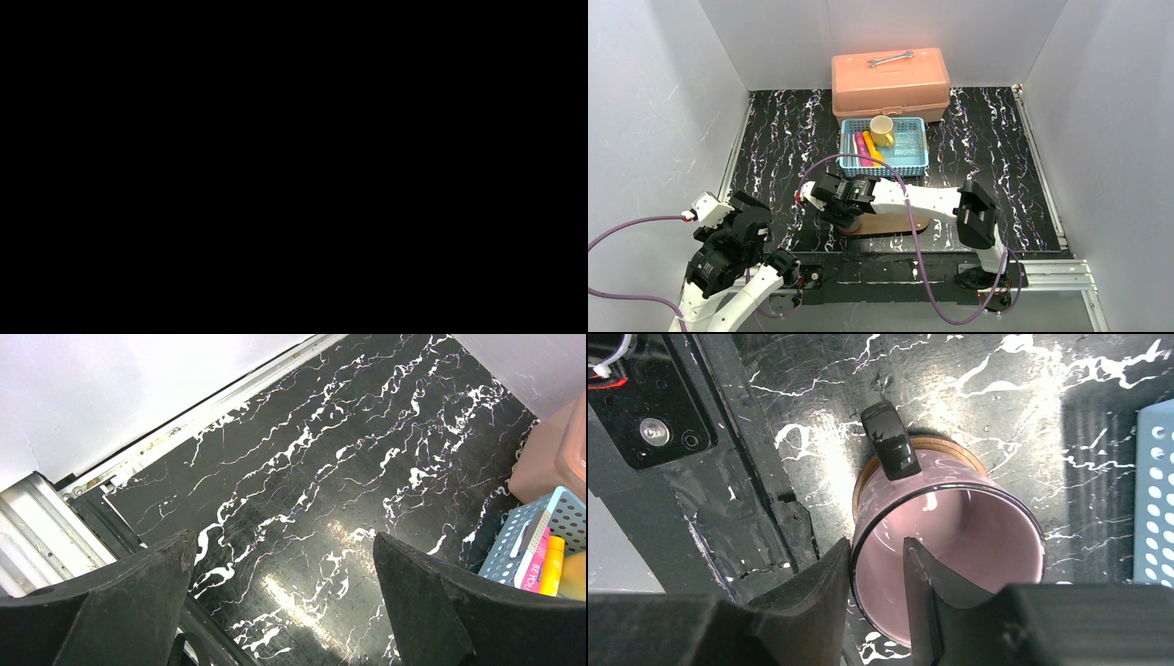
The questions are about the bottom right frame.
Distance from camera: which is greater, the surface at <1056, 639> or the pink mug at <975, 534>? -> The pink mug at <975, 534> is deeper.
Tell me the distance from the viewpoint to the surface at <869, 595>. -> It's roughly 5.9 inches from the lens.
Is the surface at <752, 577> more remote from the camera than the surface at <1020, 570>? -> yes
